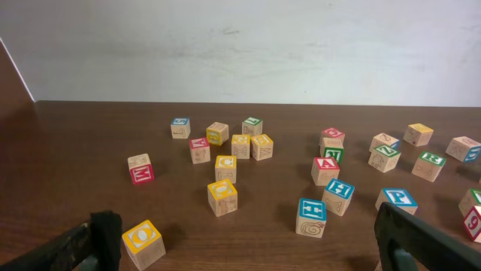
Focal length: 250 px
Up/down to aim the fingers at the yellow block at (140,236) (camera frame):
down
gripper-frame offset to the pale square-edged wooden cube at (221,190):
24 mm left; 126 mm down; 176 mm forward
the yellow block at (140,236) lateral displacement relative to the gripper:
102 mm left
